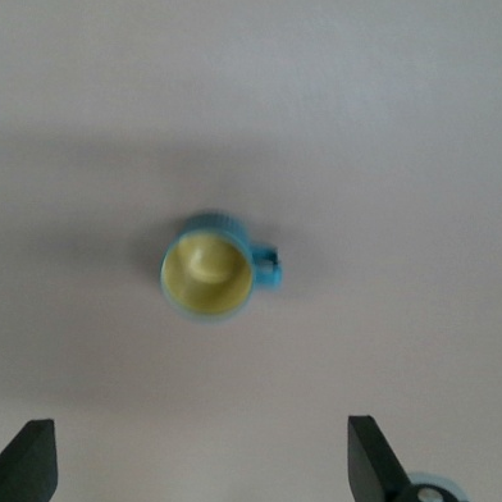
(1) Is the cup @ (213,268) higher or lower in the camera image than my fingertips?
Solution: The cup @ (213,268) is higher in the camera image.
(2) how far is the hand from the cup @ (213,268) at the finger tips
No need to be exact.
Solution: It's 0.36 metres.
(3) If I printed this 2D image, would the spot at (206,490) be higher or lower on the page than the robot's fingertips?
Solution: The spot at (206,490) is lower in the 2D image.
